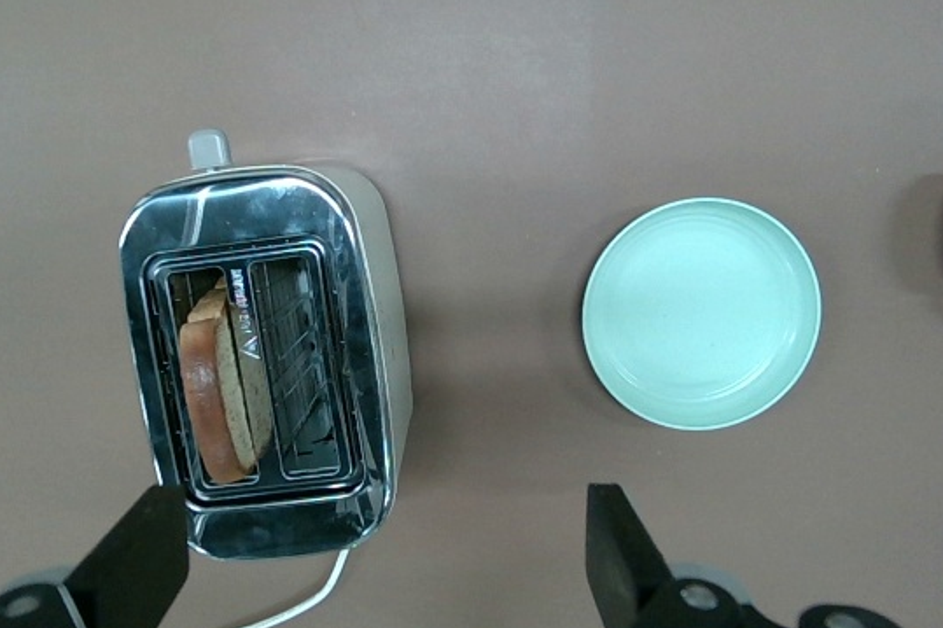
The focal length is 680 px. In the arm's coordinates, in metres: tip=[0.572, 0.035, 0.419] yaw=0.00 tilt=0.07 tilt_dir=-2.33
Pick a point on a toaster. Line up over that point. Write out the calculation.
Toaster: at (277, 251)
Spot straight below the gripper: (444, 245)
Error right in the image: about -0.094 m
Error up in the image: about 0.025 m
Image right, in the arm's axes = (cos(yaw), sin(yaw)) = (cos(0.00), sin(0.00)) = (1.000, 0.000)
Image up, in the arm's axes = (-sin(yaw), cos(yaw)) = (0.000, 1.000)
Move = error right * image right + error up * image up = -0.094 * (1.000, 0.000) + 0.025 * (0.000, 1.000) = (-0.094, 0.025) m
Target = tip + move = (0.572, 0.035) + (-0.094, 0.025) = (0.478, 0.060) m
Distance to move = sqrt((-0.094)^2 + 0.025^2) = 0.097 m
Lined up to begin with (within 0.02 m)? 0.097 >= 0.02, so no
